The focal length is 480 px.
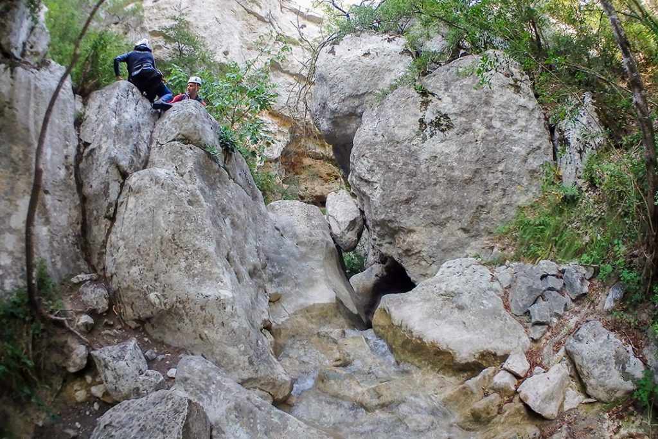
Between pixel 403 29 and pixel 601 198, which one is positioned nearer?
pixel 601 198

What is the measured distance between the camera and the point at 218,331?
207 inches

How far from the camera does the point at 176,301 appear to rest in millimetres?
5258

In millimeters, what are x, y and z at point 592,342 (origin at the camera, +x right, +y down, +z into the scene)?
(2858, 1330, 5223)

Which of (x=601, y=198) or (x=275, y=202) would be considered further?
(x=275, y=202)

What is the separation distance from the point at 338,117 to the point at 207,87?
2.91m

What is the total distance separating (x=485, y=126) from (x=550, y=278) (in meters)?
3.43

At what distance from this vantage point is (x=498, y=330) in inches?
236

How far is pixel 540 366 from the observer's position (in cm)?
550

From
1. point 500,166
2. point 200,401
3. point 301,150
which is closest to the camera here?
point 200,401

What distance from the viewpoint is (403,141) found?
29.9 ft

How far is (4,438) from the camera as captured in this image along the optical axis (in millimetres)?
3736

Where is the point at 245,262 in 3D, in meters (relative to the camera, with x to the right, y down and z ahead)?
(-1.18, 0.61, 6.79)

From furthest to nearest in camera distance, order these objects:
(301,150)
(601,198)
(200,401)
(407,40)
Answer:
(301,150) → (407,40) → (601,198) → (200,401)

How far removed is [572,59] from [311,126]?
8.25 m

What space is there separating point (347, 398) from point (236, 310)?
5.50 ft

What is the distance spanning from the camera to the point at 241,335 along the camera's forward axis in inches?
209

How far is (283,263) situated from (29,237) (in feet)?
13.9

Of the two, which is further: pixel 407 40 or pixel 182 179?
pixel 407 40

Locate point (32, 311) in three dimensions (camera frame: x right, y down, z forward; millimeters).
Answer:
(-2710, 840, 4406)

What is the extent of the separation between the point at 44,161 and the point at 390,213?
561 cm

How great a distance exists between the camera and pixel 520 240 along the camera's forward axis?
7.55 m

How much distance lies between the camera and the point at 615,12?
5039 mm
